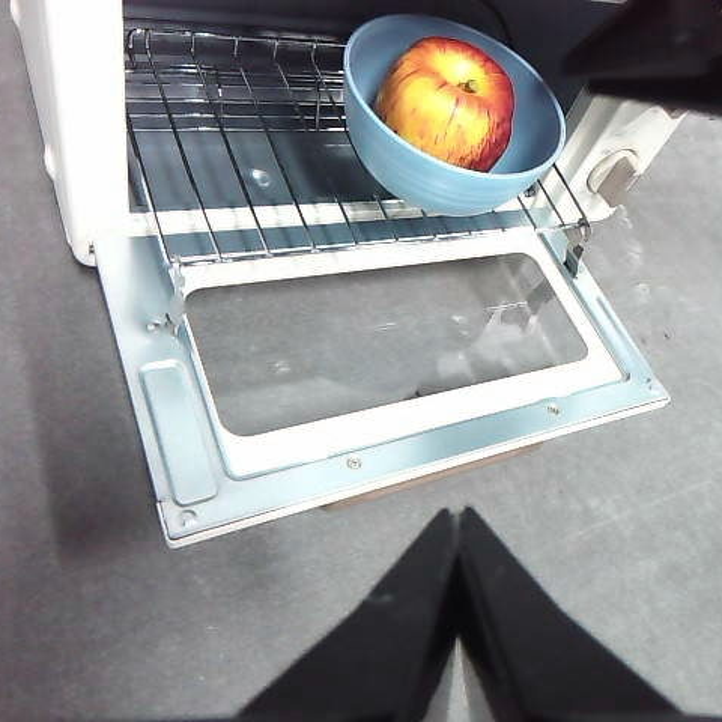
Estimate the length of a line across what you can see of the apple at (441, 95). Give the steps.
Real span ≈ 6.9 cm
Edge pixels: (390, 70), (512, 131)
Span in the image = √((512 − 390)² + (131 − 70)²) = 136 px
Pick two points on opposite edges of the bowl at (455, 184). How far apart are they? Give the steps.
Real span ≈ 11.5 cm
Edge pixels: (346, 115), (563, 115)
Span in the image = 563 − 346 = 217 px
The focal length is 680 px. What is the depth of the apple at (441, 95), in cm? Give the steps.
Depth = focal length × real span / span in the image = 680 × 6.9 / 136 = 34.5 cm
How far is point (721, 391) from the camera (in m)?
0.508
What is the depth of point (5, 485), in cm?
30.4
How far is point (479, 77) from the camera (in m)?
0.341
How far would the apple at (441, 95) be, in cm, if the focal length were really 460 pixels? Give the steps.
Depth = focal length × real span / span in the image = 460 × 6.9 / 136 = 23.3 cm
